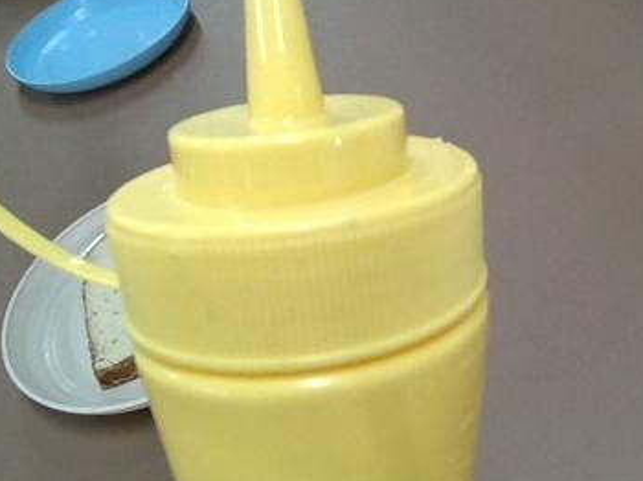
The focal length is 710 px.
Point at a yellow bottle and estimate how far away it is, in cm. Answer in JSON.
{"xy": [300, 263], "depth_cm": 9.0}
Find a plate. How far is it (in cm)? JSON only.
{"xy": [96, 37], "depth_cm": 74.3}
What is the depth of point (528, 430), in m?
0.374
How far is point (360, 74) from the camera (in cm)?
61.5
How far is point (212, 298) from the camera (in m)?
0.092
